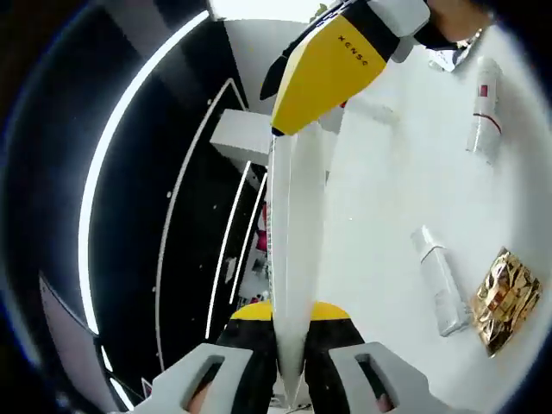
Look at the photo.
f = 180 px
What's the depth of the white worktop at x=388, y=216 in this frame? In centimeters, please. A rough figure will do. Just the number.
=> 28
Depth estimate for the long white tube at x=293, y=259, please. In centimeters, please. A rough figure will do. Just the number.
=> 7
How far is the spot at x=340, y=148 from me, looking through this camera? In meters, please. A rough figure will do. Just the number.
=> 0.90
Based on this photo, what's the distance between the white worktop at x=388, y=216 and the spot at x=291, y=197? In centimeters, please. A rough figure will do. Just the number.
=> 28
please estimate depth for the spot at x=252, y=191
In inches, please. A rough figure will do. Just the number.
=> 215
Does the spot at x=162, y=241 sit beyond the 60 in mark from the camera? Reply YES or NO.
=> YES
